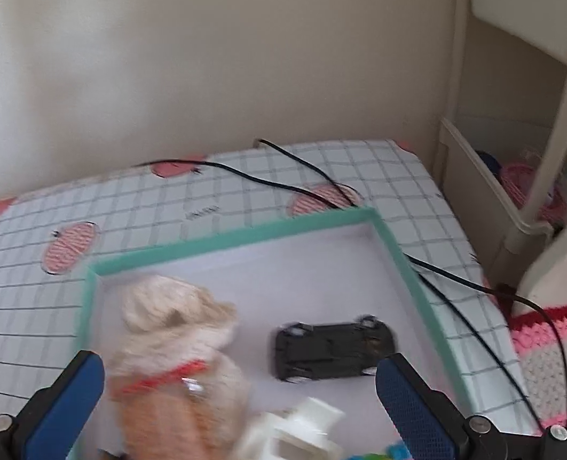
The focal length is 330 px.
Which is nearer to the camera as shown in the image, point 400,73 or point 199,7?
point 199,7

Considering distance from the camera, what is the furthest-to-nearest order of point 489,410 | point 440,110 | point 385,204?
point 440,110 → point 385,204 → point 489,410

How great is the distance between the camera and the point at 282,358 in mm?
176

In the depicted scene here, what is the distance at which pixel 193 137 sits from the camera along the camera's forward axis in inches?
16.77

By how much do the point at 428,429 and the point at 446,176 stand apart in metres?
0.443

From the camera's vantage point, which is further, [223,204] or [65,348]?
[223,204]

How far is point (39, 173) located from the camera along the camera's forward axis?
416mm

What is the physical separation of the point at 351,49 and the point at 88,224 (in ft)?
1.209

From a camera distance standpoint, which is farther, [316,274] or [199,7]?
[199,7]

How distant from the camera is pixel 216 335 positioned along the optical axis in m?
0.175

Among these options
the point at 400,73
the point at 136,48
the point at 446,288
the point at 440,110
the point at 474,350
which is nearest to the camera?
the point at 474,350

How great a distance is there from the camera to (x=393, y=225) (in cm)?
28.1

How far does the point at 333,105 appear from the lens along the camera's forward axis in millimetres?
412

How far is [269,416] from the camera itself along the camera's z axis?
0.133 metres

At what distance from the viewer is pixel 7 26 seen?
0.249m

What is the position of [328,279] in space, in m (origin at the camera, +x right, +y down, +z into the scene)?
(0.034, 0.036, 0.239)

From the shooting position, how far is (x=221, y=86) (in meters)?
0.380

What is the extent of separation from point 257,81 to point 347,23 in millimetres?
137

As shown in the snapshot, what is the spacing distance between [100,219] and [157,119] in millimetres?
169

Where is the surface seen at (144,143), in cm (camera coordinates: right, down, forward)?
(-19.0, -12.6, 42.0)

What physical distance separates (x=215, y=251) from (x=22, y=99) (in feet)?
1.262

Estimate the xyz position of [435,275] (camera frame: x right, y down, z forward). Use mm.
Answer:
(122, 34, 241)

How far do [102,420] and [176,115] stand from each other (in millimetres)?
367
